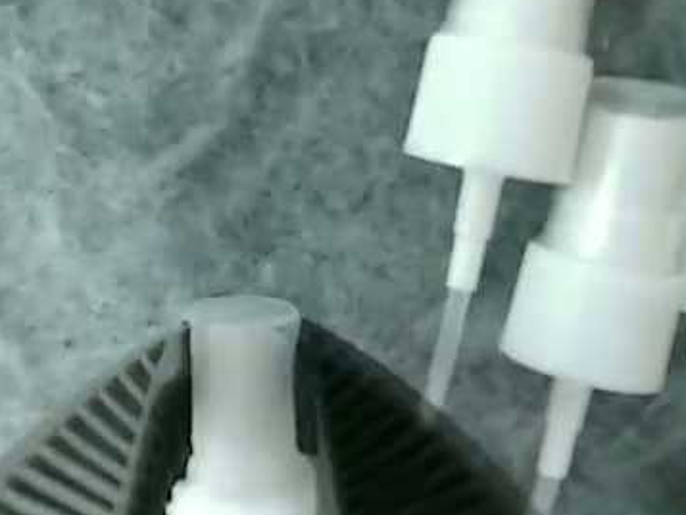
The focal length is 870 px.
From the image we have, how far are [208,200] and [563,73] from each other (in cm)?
5.5

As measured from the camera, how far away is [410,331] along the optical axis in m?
0.137

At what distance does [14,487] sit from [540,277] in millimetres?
72

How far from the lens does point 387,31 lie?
4.96 inches

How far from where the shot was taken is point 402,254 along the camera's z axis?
0.134m

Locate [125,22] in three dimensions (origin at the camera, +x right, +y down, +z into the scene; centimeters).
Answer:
(-3.2, -3.5, 12.6)

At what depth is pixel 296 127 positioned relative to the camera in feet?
0.424

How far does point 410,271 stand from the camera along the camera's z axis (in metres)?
0.135

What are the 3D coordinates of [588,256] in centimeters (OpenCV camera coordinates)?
(3.2, 0.0, 11.6)

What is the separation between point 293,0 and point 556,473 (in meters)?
0.083

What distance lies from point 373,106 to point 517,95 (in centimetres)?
2.6

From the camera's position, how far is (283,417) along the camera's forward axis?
124mm

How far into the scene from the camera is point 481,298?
0.135 meters

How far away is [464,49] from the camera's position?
0.111 meters

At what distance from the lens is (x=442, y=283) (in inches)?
5.32

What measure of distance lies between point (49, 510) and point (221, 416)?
0.110 feet

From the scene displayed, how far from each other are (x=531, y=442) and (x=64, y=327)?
3.04 inches

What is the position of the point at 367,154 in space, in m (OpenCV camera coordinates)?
(0.004, -0.015, 0.130)
